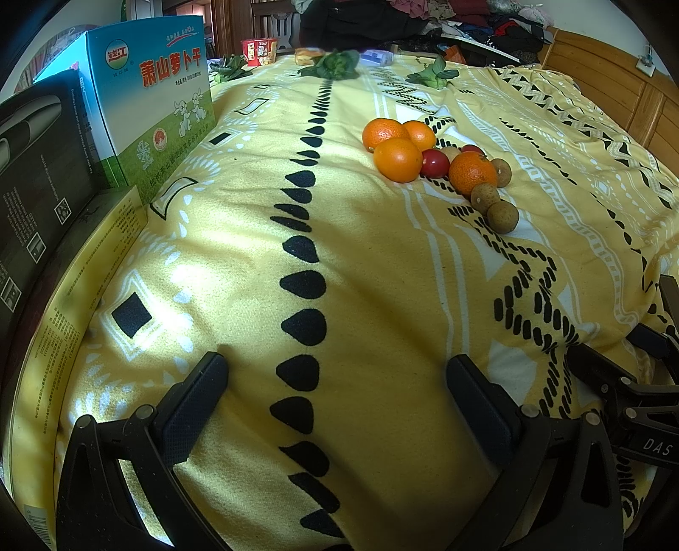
### Tell me the distance from the camera to the spot at (506, 288).
Estimated at 10.9 cm.

### Depth reading at the spot at (307, 108)?
Its depth is about 23.4 cm.

### please estimate depth for the yellow patterned blanket at pixel (382, 276)
That's 10.8 cm.

